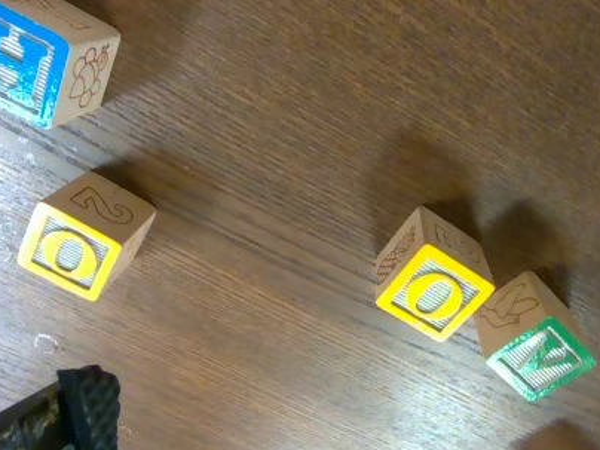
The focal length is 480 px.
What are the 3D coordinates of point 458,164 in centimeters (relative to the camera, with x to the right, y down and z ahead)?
(5.8, -2.2, 17.0)

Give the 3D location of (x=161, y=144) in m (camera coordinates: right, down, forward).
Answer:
(-0.051, -0.030, 0.187)

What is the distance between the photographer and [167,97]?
0.18 meters

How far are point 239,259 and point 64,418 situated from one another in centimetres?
12.5

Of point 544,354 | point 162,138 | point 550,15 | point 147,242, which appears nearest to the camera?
point 550,15

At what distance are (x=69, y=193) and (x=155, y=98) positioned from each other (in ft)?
0.15

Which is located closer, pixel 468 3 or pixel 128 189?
pixel 468 3

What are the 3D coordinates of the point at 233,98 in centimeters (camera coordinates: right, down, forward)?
(-2.3, -4.5, 17.4)

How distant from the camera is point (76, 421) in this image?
82 mm

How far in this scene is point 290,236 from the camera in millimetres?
195

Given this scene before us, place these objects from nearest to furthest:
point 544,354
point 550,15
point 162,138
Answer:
point 550,15 < point 544,354 < point 162,138

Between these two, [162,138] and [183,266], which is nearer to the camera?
[162,138]

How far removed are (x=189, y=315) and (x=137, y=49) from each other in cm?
11.3

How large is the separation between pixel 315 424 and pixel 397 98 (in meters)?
0.16

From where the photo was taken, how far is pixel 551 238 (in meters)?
0.18

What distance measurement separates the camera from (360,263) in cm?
19.5

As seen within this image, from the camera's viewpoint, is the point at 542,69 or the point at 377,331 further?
the point at 377,331

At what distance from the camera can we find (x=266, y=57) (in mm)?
165

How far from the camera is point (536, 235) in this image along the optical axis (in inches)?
6.95

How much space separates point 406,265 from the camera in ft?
0.52

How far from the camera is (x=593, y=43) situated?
14.4 centimetres

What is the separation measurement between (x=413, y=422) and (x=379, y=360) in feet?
0.14
